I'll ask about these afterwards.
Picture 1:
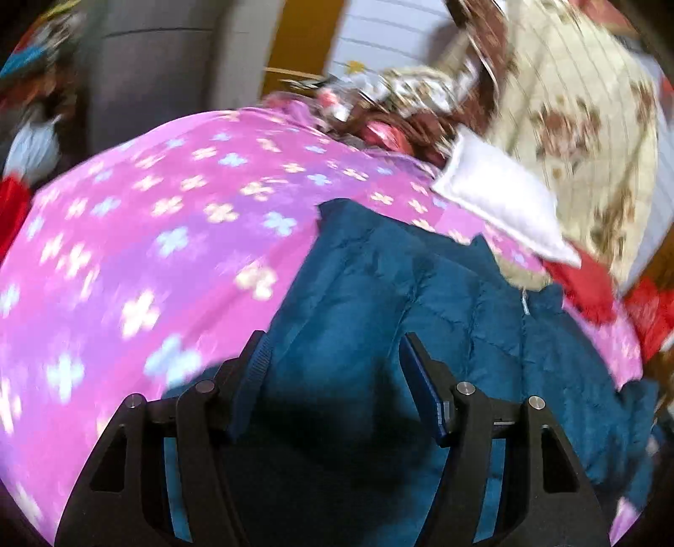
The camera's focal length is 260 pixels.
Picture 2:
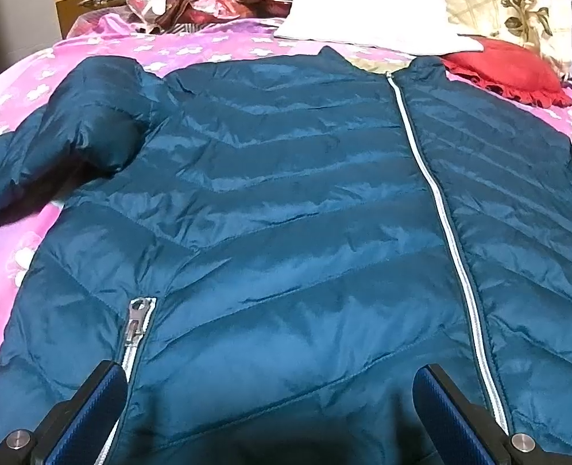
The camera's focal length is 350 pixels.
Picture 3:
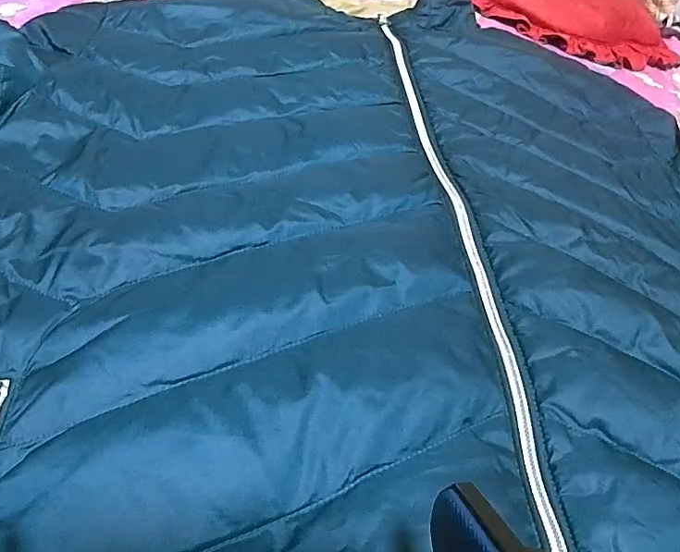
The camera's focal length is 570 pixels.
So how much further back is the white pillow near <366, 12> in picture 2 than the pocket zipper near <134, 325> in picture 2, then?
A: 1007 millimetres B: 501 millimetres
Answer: B
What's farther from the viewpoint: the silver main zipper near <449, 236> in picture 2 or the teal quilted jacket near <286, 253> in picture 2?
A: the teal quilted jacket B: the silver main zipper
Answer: B
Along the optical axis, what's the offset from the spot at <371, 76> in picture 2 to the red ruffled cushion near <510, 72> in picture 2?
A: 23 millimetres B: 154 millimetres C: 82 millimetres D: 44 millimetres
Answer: B
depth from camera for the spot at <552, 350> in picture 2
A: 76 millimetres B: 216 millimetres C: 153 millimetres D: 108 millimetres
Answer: C
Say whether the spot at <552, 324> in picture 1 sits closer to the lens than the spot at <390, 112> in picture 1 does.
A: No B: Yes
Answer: B
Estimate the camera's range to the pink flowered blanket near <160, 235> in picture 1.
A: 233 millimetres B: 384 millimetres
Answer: A
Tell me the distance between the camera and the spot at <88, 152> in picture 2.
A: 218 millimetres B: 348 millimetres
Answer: A
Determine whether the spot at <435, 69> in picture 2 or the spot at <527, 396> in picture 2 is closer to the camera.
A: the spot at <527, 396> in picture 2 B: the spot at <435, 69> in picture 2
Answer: A
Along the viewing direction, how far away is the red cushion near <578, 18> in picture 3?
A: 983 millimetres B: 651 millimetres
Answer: B
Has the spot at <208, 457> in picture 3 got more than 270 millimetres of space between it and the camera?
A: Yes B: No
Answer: B
